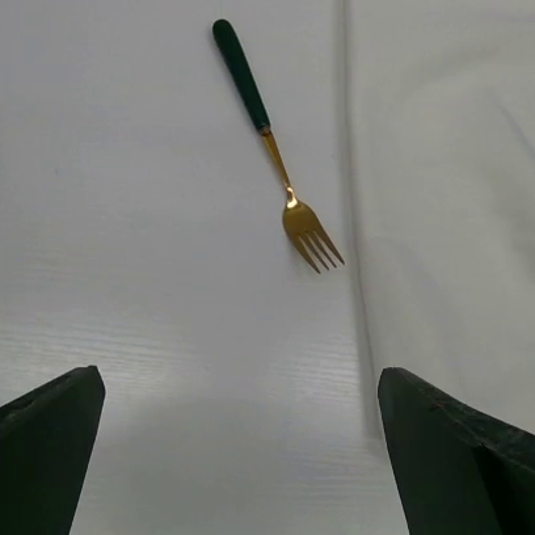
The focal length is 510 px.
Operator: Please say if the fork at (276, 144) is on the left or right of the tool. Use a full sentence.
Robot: Aligning the TCP with the fork at (276, 144) requires a shift to the right.
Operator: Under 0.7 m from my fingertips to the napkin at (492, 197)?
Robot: yep
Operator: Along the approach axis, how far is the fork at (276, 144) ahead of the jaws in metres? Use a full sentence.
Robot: Along where the gripper points, the separation between its tips and the fork at (276, 144) is 0.229 m.
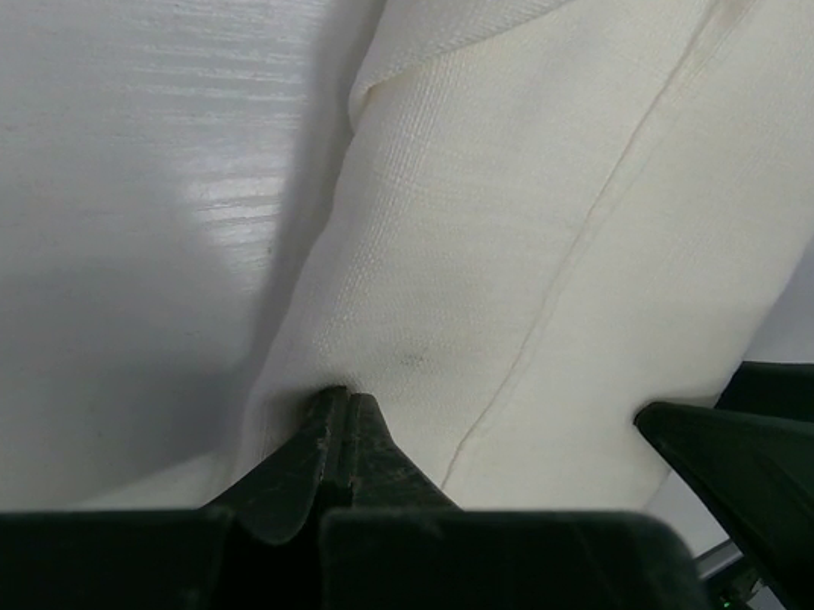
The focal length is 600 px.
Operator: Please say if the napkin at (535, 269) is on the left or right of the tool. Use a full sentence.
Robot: Aligning the TCP with the napkin at (535, 269) requires a shift to the right.
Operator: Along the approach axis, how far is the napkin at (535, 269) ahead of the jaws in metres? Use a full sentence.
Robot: Along where the gripper points, the separation between its tips and the napkin at (535, 269) is 0.033 m.
